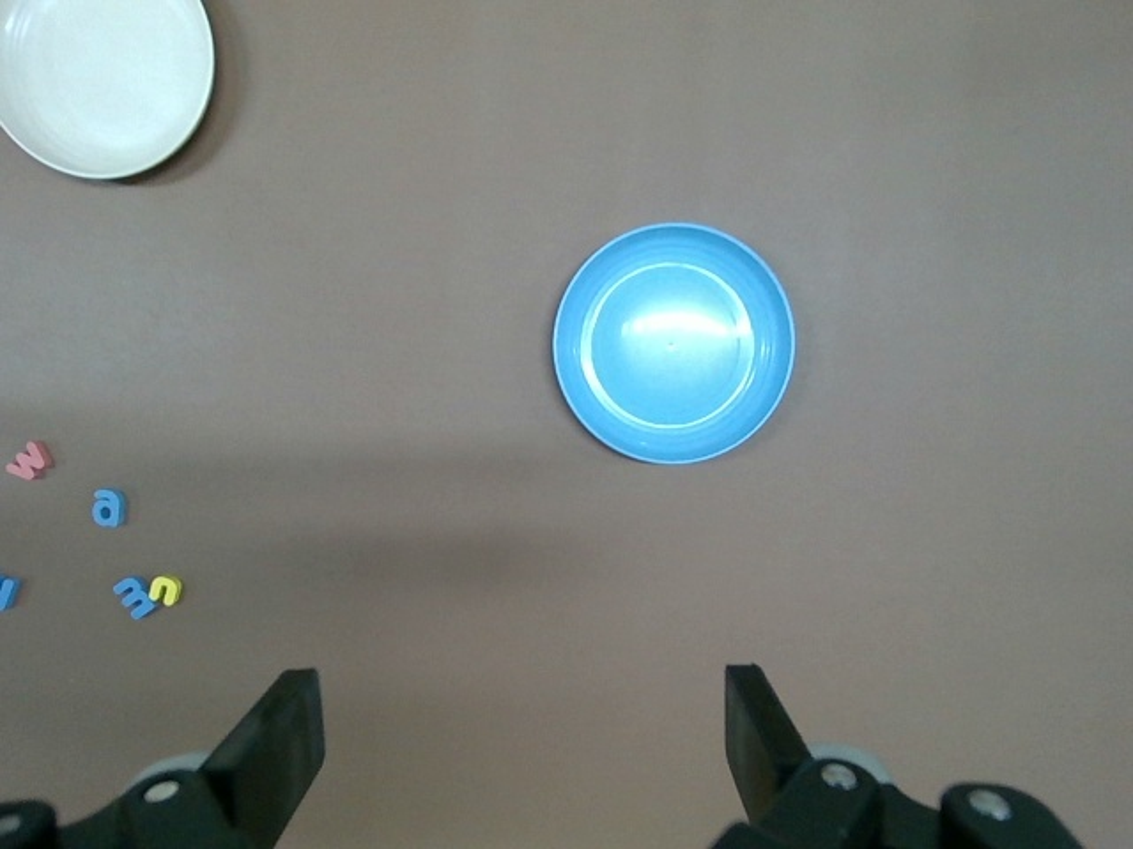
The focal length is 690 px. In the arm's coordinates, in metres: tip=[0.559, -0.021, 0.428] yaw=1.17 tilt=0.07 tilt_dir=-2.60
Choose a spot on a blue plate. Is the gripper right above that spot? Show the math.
Blue plate: pixel (673, 345)
Going straight down, the gripper lands at: (580, 457)
Offset right in the image: about 0.080 m
Offset up in the image: about 0.096 m
Image right, in the arm's axes = (cos(yaw), sin(yaw)) = (cos(1.17), sin(1.17)) = (0.390, 0.921)
Image up, in the arm's axes = (-sin(yaw), cos(yaw)) = (-0.921, 0.390)
Move = offset right * image right + offset up * image up = 0.080 * (0.390, 0.921) + 0.096 * (-0.921, 0.390) = (-0.057, 0.111) m
New position = tip + move = (0.559, -0.021) + (-0.057, 0.111) = (0.502, 0.090) m
Distance to move = sqrt((-0.057)^2 + 0.111^2) = 0.125 m
Lined up (within 0.02 m)? 0.125 >= 0.02, so no
